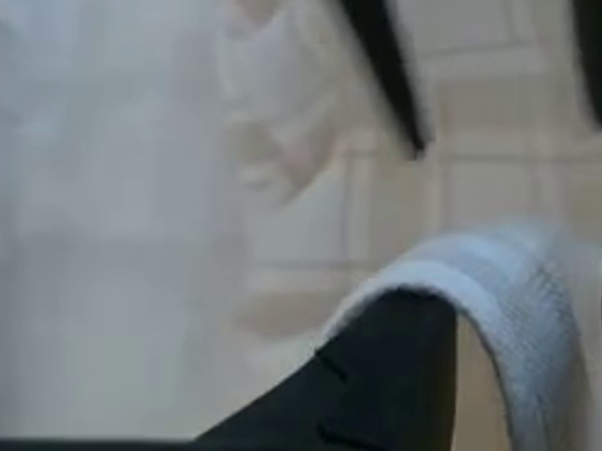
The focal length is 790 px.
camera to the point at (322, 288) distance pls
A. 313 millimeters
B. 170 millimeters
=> A.
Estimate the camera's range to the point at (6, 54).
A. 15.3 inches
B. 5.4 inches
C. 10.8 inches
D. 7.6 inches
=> A.
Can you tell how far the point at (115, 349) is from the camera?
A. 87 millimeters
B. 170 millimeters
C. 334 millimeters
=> C.
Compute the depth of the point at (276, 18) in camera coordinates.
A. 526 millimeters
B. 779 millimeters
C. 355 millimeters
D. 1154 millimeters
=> C.
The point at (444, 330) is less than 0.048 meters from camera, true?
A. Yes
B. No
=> B.
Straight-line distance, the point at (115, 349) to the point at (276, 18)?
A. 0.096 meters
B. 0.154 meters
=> B.
